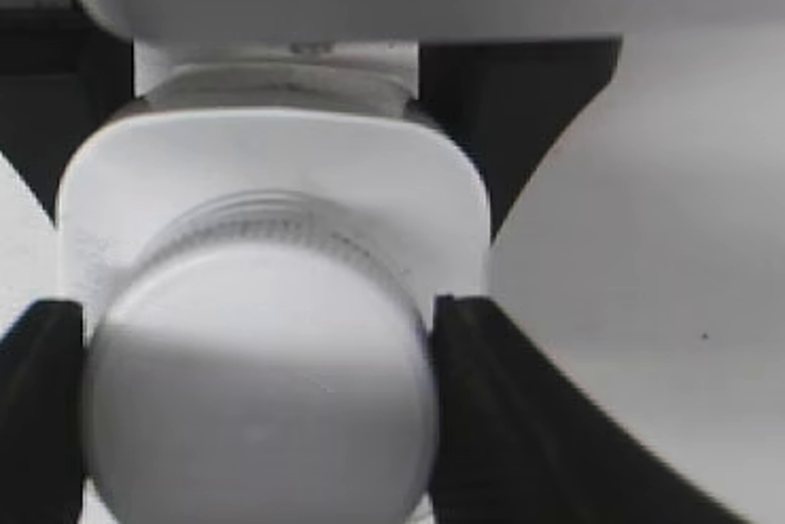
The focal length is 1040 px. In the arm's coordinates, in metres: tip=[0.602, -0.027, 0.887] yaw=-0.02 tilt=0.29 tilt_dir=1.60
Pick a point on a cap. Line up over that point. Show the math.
Cap: at (259, 438)
Spot straight below the gripper: (262, 381)
Gap right in the picture ~ 0.000 m
Gap up in the picture ~ 0.001 m
Picture right, in the arm's axes = (cos(yaw), sin(yaw)) = (cos(-0.02), sin(-0.02)) = (1.000, -0.020)
Picture up, in the arm's axes = (-sin(yaw), cos(yaw)) = (0.020, 1.000)
Move = gap right * picture right + gap up * picture up = 0.000 * (1.000, -0.020) + 0.001 * (0.020, 1.000) = (0.000, 0.001) m
Target = tip + move = (0.602, -0.027) + (0.000, 0.001) = (0.602, -0.026) m
Length of the move = sqrt(0.000**2 + 0.001**2) = 0.001 m
Already lined up (within 0.02 m)? 0.001 < 0.02, so yes
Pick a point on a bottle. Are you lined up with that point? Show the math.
Bottle: at (268, 170)
Spot straight below the gripper: (262, 381)
Gap right in the picture ~ 0.002 m
Gap up in the picture ~ 0.023 m
Picture right, in the arm's axes = (cos(yaw), sin(yaw)) = (cos(-0.02), sin(-0.02)) = (1.000, -0.020)
Picture up, in the arm's axes = (-sin(yaw), cos(yaw)) = (0.020, 1.000)
Move = gap right * picture right + gap up * picture up = 0.002 * (1.000, -0.020) + 0.023 * (0.020, 1.000) = (0.002, 0.023) m
Target = tip + move = (0.602, -0.027) + (0.002, 0.023) = (0.604, -0.004) m
Length of the move = sqrt(0.002**2 + 0.023**2) = 0.023 m
Lined up (within 0.02 m)? 0.023 >= 0.02, so no
